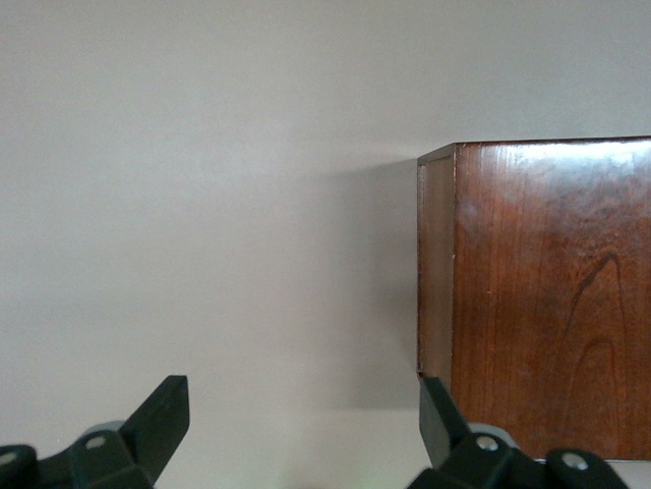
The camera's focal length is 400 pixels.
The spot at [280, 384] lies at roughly 66.4 cm from the camera.
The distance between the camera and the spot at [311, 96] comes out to 59.2 cm.
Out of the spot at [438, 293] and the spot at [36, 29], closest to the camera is the spot at [438, 293].
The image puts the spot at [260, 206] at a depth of 62.1 cm.
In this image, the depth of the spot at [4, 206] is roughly 64.2 cm.
